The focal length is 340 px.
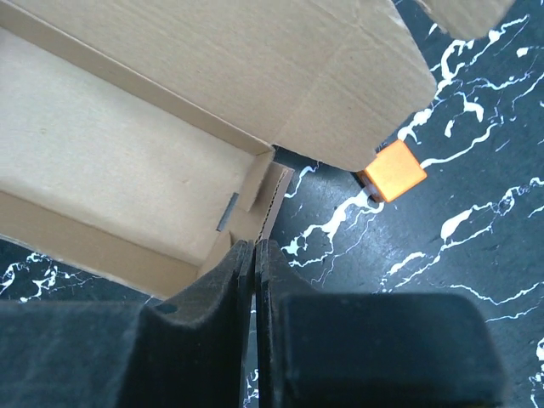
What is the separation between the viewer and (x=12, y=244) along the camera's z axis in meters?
0.254

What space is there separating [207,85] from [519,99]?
0.666 ft

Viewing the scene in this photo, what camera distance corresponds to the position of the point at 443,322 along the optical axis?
35 millimetres

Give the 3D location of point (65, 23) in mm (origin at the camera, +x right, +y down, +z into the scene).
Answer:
(-104, -92, 165)

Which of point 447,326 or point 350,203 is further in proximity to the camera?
point 350,203

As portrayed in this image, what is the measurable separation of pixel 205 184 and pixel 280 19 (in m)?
0.122

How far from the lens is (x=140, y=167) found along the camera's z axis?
0.761 feet

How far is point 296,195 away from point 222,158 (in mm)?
57

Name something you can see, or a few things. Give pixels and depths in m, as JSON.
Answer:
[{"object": "small orange block", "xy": [391, 170], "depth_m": 0.199}, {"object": "paper box", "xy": [171, 170], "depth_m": 0.231}]

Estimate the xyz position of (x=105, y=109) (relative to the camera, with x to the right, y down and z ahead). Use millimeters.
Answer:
(-111, -65, 220)

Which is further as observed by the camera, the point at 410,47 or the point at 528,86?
the point at 528,86

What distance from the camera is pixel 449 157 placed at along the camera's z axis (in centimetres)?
22.3

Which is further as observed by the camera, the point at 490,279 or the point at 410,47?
the point at 490,279

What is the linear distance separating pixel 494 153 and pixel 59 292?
0.327 meters

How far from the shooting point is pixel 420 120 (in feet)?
0.737

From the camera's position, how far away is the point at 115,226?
0.239 m

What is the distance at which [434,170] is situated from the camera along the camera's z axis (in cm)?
22.4

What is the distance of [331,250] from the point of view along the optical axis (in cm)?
23.1
